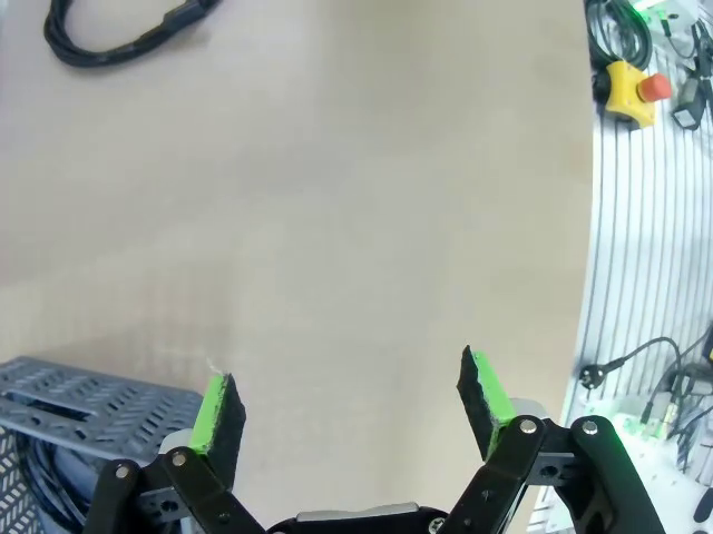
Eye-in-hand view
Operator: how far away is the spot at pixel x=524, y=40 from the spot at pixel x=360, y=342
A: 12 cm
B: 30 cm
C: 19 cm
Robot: B
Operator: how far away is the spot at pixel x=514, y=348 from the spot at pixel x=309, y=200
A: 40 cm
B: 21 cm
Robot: B
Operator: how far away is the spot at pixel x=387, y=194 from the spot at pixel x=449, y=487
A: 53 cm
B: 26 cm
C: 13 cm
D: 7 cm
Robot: B
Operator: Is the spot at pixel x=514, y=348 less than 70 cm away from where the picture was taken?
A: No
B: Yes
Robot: B
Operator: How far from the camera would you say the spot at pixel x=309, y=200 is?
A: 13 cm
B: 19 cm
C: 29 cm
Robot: C
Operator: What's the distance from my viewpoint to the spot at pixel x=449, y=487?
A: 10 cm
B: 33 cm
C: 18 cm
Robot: B
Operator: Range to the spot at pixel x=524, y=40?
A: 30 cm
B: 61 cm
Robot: A
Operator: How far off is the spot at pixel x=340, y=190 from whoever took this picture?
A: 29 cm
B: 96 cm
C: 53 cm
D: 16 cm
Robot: A
